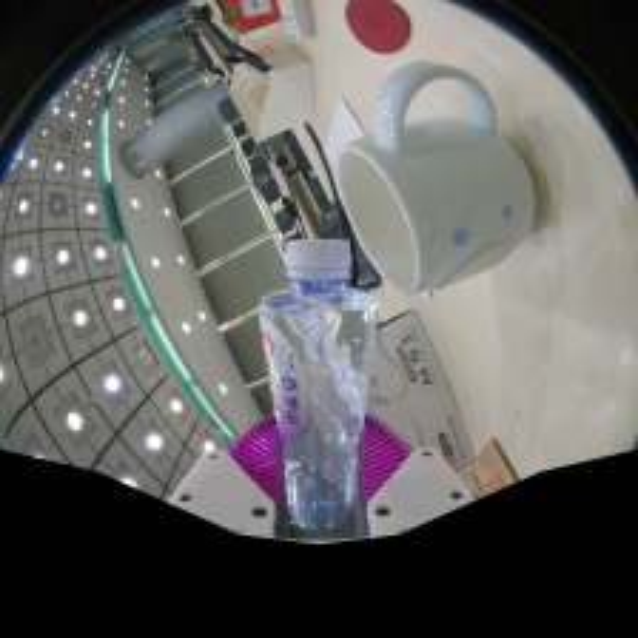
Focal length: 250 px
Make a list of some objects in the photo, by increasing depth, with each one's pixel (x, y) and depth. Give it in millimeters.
1. white mug: [434, 206]; 78 mm
2. brown cardboard box: [491, 471]; 263 mm
3. gray cardboard box: [411, 391]; 370 mm

